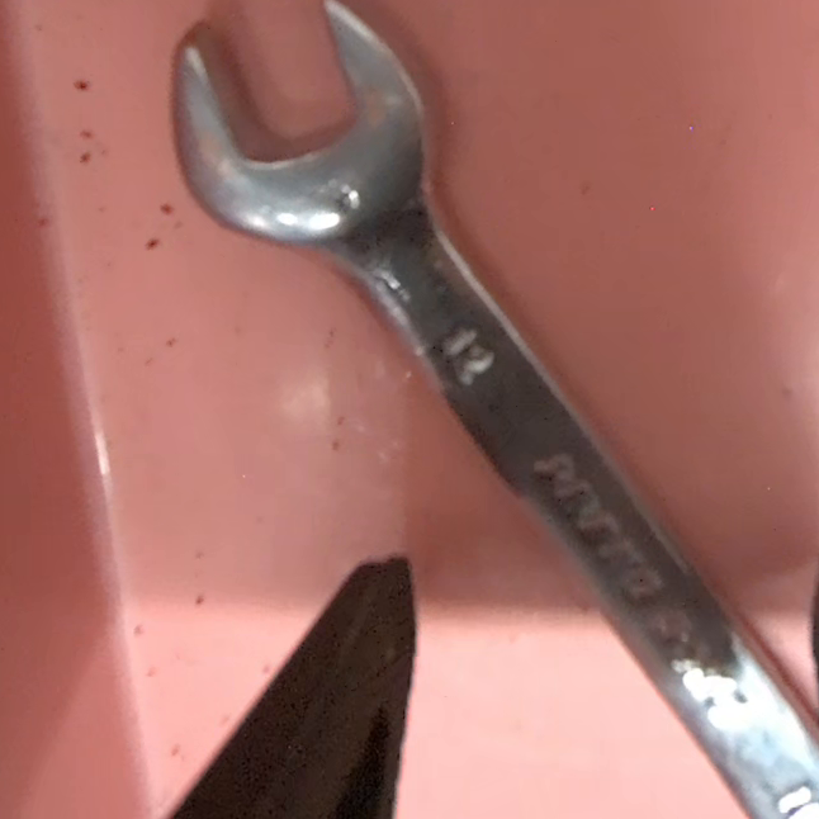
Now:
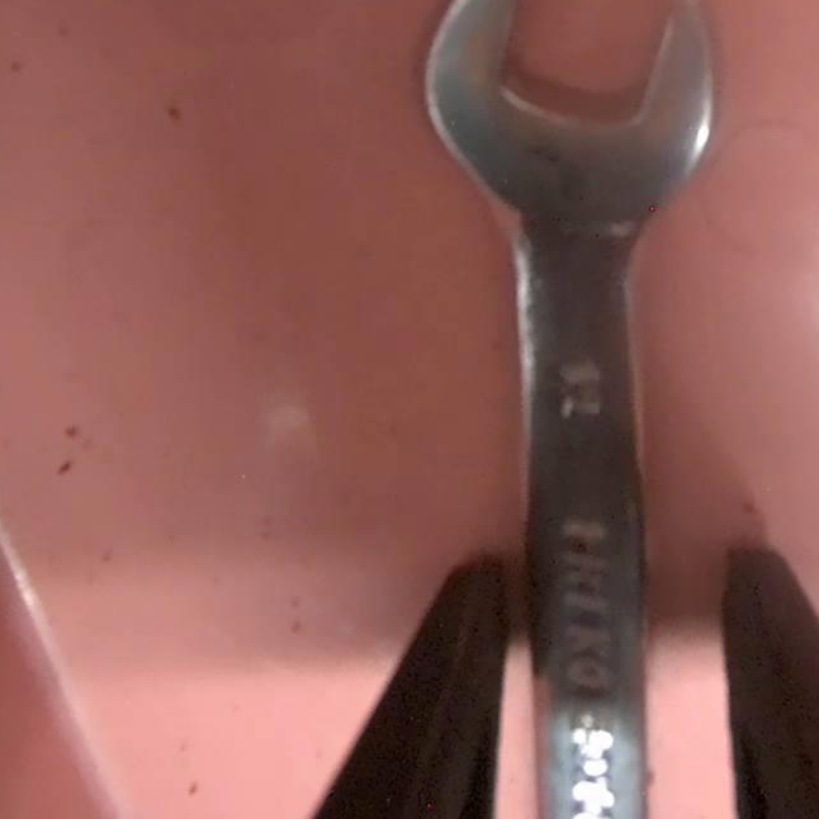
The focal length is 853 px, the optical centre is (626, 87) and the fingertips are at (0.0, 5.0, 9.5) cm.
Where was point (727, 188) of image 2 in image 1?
out of view
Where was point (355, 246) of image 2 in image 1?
[474, 68]
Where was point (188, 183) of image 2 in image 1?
out of view
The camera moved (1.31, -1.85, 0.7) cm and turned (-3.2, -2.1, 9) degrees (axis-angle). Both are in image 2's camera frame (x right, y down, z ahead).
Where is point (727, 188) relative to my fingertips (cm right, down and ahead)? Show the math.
In image 1: out of view, so can't triangulate
Depth by eye ≈ 8.2 cm
Right of the camera = (x - centre x) × depth / focal length = (727 - 626) × 8.2 / 853 = 1.0 cm
Down from the camera = (y - centre y) × depth / focal length = (188 - 87) × 8.2 / 853 = 1.0 cm
From the fingertips = (right, down, depth) - fingertips = (1.0, 1.0, 8.2) - (0.0, 5.0, 9.5) = (1.0, -4.0, -1.3) cm
Between the fingers? no
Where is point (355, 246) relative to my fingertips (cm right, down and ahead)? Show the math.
In image 1: (474, 68)
Lens distortion: small
Corrected for the turn = (474, 68) rotated by (3.2, 2.1, -9) degrees = (501, 42)
Disparity in y = 42 - 246 = -204 px
Pixels from centre = 42 - 87 = -45 px
Depth = (focal length × move down - pixels from centre × move ahead) / disparity = (853 × (-1.85) - (-45) × 0.7) / (-204) = (-1578.05 - (-31.5)) / (-204) = -1546.55 / (-204) = 7.6 cm
Right of the camera = (x - centre x) × depth / focal length = (355 - 626) × 7.6 / 853 = -2.4 cm
Down from the camera = (y - centre y) × depth / focal length = (246 - 87) × 7.6 / 853 = 1.4 cm
From the fingertips = (right, down, depth) - fingertips = (-2.4, 1.4, 7.6) - (0.0, 5.0, 9.5) = (-2.4, -3.6, -1.9) cm
Between the fingers? no
